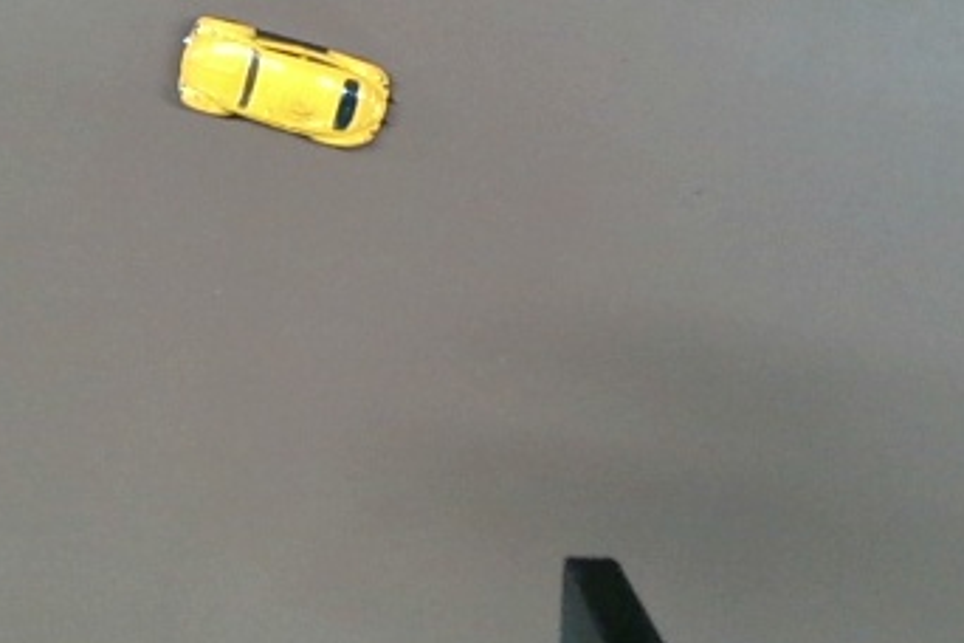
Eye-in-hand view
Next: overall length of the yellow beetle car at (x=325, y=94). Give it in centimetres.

10.6

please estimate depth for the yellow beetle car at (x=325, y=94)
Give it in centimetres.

53.8

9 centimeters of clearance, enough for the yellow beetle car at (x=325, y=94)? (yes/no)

Yes

